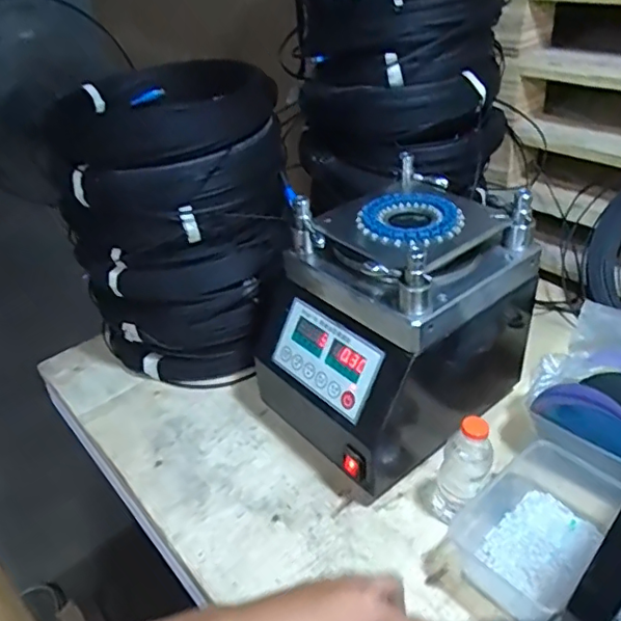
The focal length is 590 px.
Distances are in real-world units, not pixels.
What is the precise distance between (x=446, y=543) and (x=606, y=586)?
199 millimetres

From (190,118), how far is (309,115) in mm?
356

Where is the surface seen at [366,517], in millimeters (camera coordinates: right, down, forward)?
(63, 235, 664)

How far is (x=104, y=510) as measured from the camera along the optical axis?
4.870 ft

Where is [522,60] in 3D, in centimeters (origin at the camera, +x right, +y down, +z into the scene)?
(36.5, -42.9, 100.6)

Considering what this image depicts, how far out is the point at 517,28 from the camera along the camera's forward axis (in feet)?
3.183

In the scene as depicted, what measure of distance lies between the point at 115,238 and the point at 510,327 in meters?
0.560

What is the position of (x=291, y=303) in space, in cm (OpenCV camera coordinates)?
(-2.3, -0.8, 71.0)

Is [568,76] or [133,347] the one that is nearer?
[133,347]

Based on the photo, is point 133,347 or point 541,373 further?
point 133,347

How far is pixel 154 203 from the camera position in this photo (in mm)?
699

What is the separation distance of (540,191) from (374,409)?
2.153ft

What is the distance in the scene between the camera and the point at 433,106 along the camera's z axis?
2.924 feet

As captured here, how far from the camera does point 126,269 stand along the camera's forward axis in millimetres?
769

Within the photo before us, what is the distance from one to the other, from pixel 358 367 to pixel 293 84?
613 mm

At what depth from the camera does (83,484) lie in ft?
4.903

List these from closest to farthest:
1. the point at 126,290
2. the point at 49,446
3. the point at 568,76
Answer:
the point at 126,290
the point at 568,76
the point at 49,446

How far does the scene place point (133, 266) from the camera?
76.3cm

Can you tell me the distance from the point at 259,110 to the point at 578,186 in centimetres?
63.6

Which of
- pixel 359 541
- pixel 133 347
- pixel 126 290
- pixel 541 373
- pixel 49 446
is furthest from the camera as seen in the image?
pixel 49 446

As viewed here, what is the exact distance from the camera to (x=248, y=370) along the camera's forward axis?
0.861 meters

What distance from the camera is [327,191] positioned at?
1002 mm

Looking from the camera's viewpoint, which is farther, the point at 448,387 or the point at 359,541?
the point at 448,387
